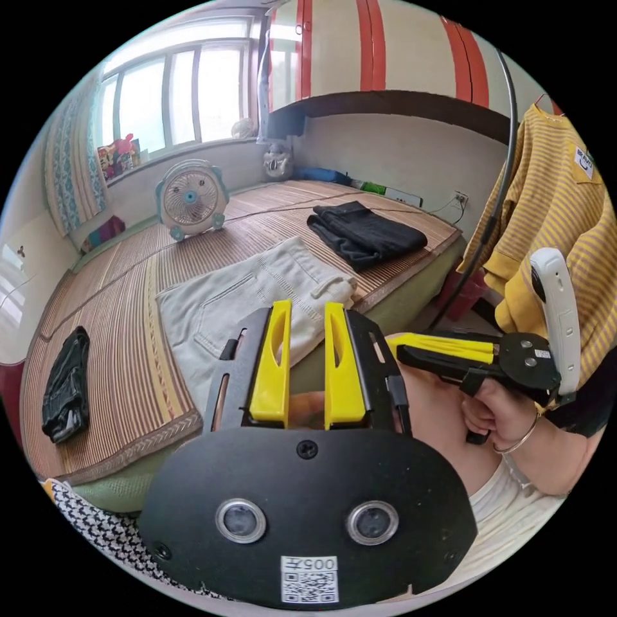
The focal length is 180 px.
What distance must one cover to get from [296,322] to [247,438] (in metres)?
0.271

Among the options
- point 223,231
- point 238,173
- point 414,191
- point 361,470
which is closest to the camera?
point 361,470

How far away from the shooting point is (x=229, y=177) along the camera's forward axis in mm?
1436

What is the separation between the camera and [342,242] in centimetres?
55.7

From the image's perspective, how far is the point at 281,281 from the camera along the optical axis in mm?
377

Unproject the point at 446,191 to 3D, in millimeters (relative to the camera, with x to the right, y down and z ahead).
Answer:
(1019, -905, 937)

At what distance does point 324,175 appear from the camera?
4.647 ft

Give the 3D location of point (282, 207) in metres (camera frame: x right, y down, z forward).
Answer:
(-0.154, -0.582, 0.901)

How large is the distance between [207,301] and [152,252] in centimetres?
63.9

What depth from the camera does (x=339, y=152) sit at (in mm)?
1341

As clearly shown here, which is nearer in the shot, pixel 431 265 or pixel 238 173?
pixel 431 265

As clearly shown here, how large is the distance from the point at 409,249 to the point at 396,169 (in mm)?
1187

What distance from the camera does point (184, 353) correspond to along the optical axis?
287 mm

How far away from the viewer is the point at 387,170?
1186 mm

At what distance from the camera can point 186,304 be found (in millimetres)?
348

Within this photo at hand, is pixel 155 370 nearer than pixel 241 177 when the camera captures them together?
Yes

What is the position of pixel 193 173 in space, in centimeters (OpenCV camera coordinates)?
(-51.3, -60.5, 55.1)

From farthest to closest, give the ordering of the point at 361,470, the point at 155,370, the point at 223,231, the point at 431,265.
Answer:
the point at 223,231
the point at 431,265
the point at 155,370
the point at 361,470

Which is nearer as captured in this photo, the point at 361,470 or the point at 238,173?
the point at 361,470

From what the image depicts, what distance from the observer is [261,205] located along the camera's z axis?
94.6 centimetres

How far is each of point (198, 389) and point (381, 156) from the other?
187.8cm

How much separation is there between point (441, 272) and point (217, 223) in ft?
3.274

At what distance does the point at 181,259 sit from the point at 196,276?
0.166 m
